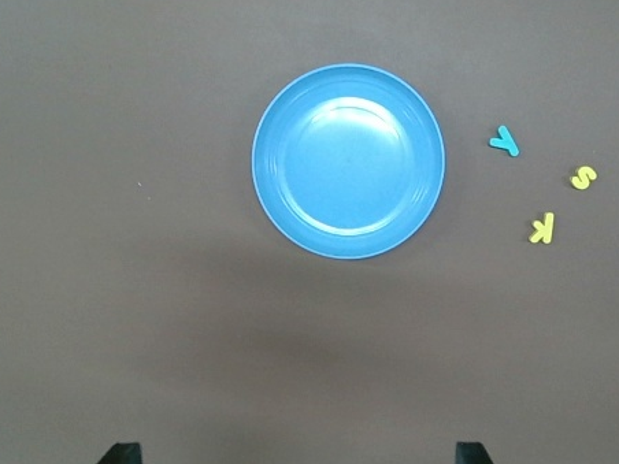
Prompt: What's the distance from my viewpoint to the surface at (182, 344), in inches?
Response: Approx. 24.5 in

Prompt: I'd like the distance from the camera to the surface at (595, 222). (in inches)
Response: Approx. 21.8 in

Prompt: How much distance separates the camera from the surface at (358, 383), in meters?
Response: Approx. 0.610 m

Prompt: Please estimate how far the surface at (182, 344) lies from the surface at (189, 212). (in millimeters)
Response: Approx. 155 mm

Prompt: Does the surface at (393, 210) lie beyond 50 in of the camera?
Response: Nope

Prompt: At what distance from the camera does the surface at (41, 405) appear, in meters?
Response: Approx. 0.653 m

